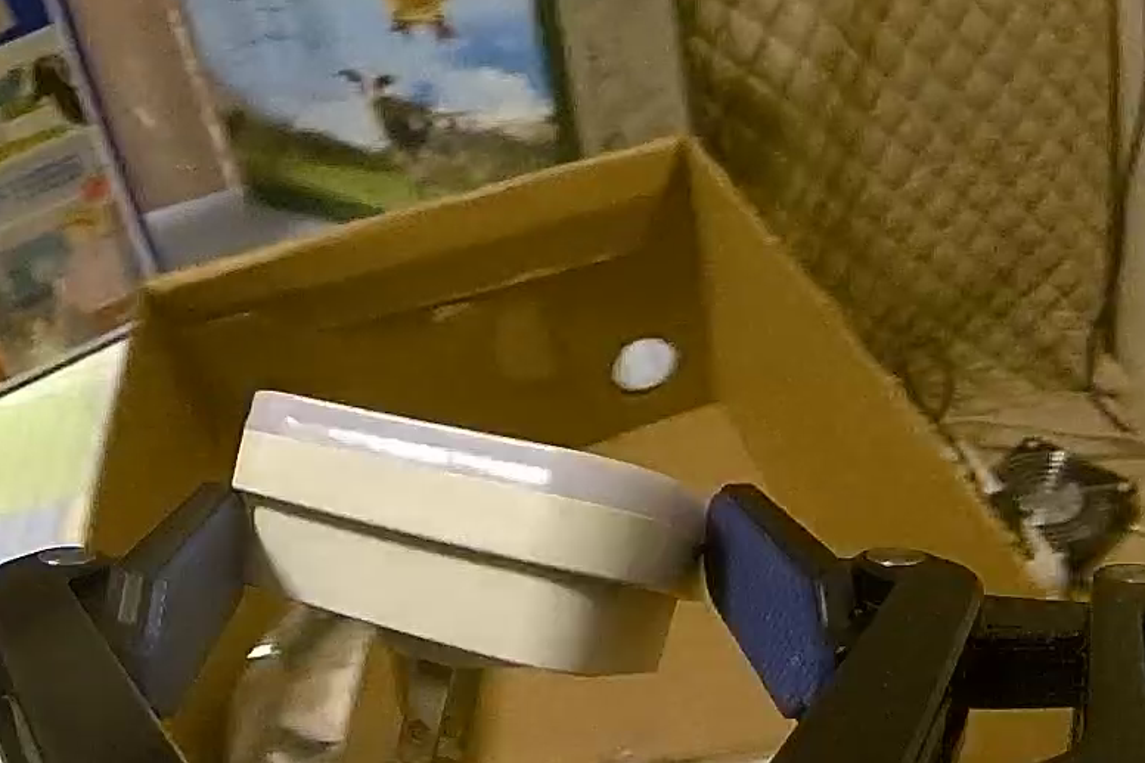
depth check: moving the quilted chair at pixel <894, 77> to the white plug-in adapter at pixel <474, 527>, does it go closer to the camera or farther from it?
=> closer
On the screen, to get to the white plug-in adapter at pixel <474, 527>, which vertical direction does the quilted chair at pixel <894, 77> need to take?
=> down
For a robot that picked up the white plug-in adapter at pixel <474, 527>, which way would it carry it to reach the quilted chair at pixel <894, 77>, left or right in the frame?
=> right
